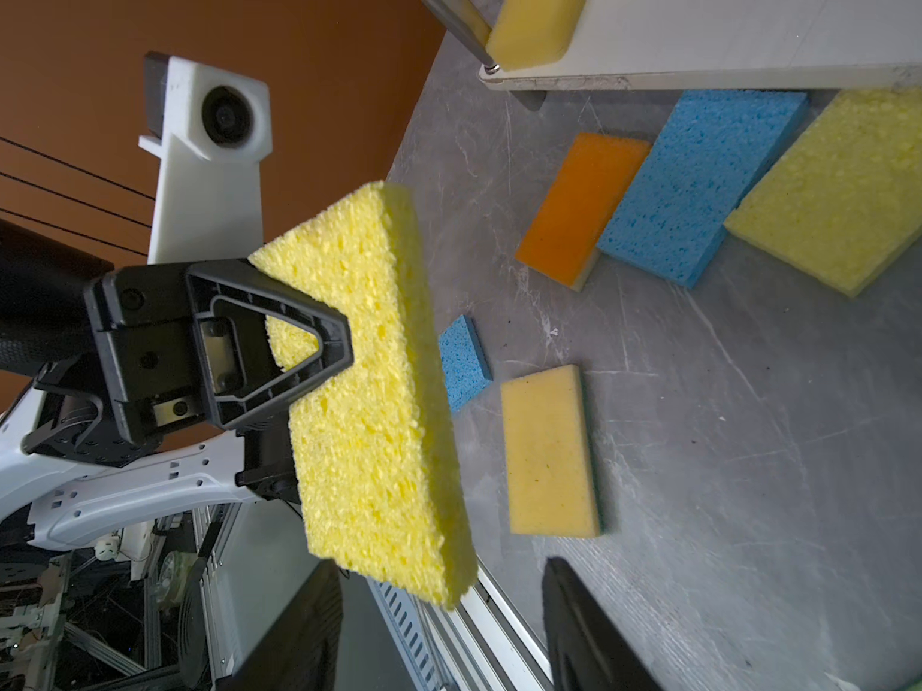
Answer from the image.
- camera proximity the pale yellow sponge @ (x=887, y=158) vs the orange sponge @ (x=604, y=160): The pale yellow sponge
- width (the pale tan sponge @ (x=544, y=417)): 7 cm
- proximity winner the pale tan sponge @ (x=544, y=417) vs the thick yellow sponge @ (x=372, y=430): The thick yellow sponge
